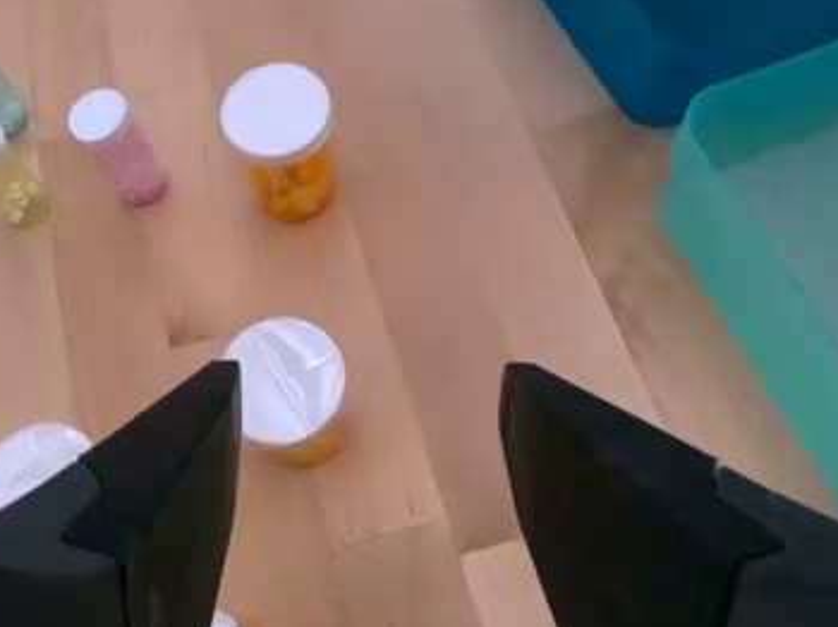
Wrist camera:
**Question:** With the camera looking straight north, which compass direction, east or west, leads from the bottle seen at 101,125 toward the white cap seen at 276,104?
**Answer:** east

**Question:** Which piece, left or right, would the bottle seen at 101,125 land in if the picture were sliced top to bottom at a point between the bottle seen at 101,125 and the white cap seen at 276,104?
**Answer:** left

